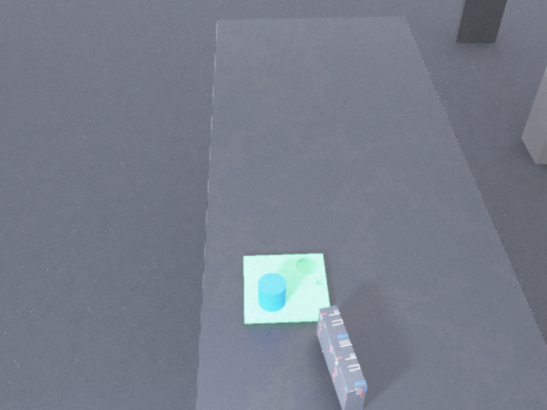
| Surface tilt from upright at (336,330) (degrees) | 90 |
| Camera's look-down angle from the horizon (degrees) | 44 |
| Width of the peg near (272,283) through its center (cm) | 5.2 |
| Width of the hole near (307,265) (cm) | 4.4 |
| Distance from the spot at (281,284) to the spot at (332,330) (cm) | 13.7 |
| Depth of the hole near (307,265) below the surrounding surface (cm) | 0.7 |
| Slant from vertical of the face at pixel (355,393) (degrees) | 0 |
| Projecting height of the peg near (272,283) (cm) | 5.0 |
